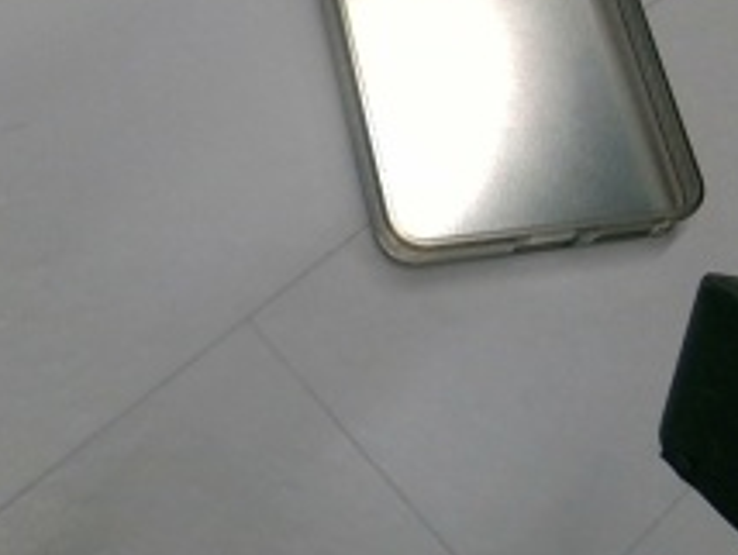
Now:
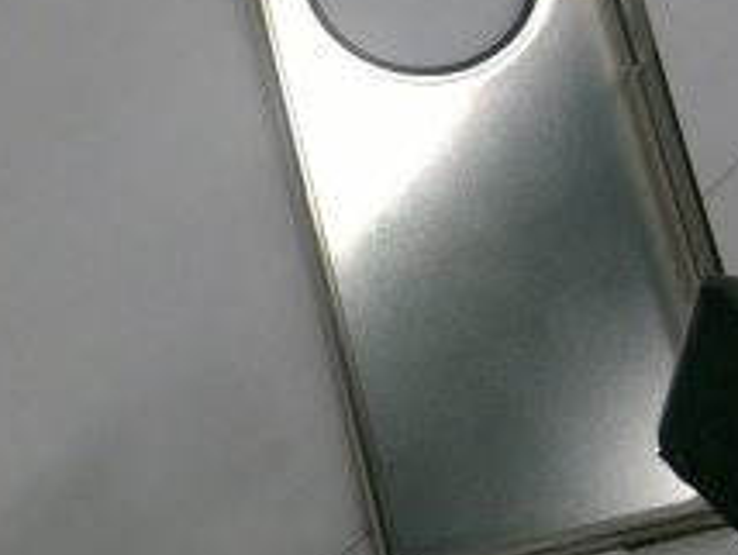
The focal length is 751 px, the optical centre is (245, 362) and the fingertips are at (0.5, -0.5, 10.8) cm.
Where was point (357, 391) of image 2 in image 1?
[364, 107]
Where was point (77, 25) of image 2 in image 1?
out of view
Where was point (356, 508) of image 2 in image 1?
[359, 203]
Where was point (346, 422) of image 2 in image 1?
[353, 136]
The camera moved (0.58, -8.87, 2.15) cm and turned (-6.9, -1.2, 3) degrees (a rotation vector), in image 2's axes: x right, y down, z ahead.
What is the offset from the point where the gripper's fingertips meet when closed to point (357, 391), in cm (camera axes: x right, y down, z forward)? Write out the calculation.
In image 1: (364, 107)
Lens distortion: small
With the camera's turn undone = (364, 107) rotated by (6.9, 1.2, -3) degrees = (370, -7)
Parallax in y = -7 - 391 = -398 px
Pixels from centre = -7 - 362 = -369 px
Depth = (focal length × move down - pixels from centre × move ahead) / parallax = (751 × (-8.87) - (-369) × 2.15) / (-398) = (-6661.37 - (-793.35)) / (-398) = -5868.02 / (-398) = 14.7 cm
Right of the camera = (x - centre x) × depth / focal length = (357 - 245) × 14.7 / 751 = 2.2 cm
Down from the camera = (y - centre y) × depth / focal length = (391 - 362) × 14.7 / 751 = 0.6 cm
From the fingertips = (right, down, depth) - fingertips = (2.2, 0.6, 14.7) - (0.5, -0.5, 10.8) = (1.7, 1.1, 3.9) cm
Between the fingers? no
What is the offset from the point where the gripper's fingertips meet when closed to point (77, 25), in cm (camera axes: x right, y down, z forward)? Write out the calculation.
In image 1: out of view, so can't triangulate
Estimated depth ≈ 16.4 cm
Right of the camera = (x - centre x) × depth / focal length = (77 - 245) × 16.4 / 751 = -3.7 cm
Down from the camera = (y - centre y) × depth / focal length = (25 - 362) × 16.4 / 751 = -7.4 cm
From the fingertips = (right, down, depth) - fingertips = (-3.7, -7.4, 16.4) - (0.5, -0.5, 10.8) = (-4.2, -6.9, 5.6) cm
Between the fingers? no
